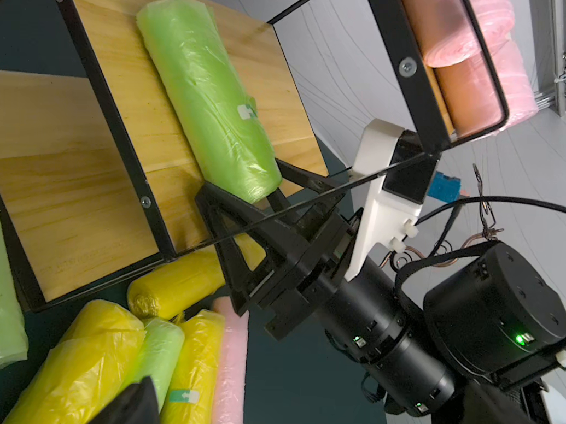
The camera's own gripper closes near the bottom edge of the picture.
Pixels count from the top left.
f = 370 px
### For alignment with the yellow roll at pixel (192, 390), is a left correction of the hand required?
Yes

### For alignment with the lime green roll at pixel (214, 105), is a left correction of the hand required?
Yes

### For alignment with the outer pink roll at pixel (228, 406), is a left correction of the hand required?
Yes

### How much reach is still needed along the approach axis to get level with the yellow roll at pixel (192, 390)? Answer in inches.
About 7.0 inches

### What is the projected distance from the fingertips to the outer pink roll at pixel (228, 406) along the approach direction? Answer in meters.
About 0.192 meters

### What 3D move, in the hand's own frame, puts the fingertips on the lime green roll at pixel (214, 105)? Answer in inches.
Left 2.7 inches, up 1.0 inches and forward 7.9 inches

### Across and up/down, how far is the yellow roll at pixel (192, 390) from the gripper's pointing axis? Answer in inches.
Left 4.6 inches and down 9.1 inches

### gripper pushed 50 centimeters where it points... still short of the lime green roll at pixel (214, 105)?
No

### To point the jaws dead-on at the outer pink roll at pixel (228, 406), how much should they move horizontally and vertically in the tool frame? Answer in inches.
Left 3.5 inches and down 10.7 inches

